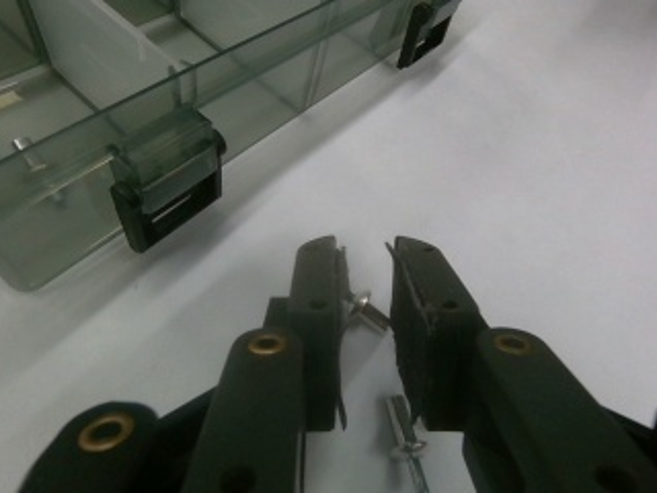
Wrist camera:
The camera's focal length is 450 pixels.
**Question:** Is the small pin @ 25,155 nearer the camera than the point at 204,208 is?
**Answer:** Yes

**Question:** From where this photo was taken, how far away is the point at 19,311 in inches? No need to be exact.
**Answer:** 4 inches

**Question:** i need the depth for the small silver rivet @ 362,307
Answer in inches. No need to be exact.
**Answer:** 4 inches

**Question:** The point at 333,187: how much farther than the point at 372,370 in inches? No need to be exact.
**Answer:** 1 inch

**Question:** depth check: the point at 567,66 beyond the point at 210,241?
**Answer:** Yes

